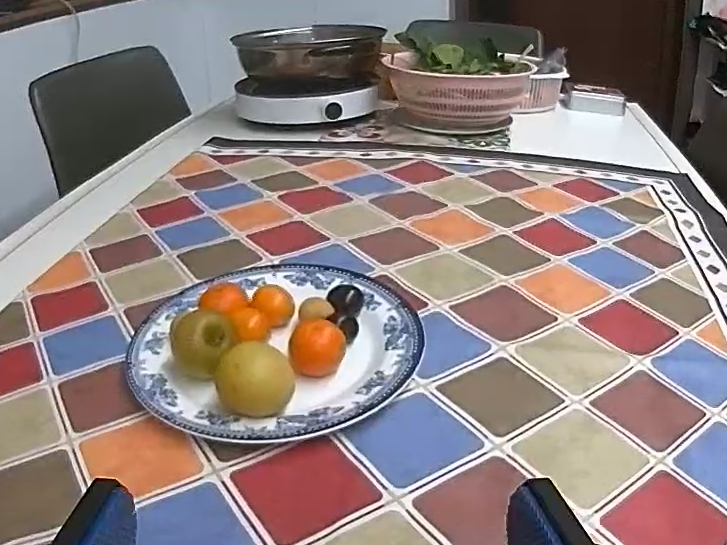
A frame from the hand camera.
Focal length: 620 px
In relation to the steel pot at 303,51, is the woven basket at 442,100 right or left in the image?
right

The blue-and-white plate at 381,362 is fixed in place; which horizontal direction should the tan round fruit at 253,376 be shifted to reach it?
right

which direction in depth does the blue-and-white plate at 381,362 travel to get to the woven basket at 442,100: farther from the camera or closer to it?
farther

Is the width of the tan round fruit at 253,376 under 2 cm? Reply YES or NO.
NO

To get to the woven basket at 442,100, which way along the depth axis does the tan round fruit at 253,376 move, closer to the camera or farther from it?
farther

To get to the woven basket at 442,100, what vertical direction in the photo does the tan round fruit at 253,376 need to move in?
up

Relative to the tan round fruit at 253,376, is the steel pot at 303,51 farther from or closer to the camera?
farther

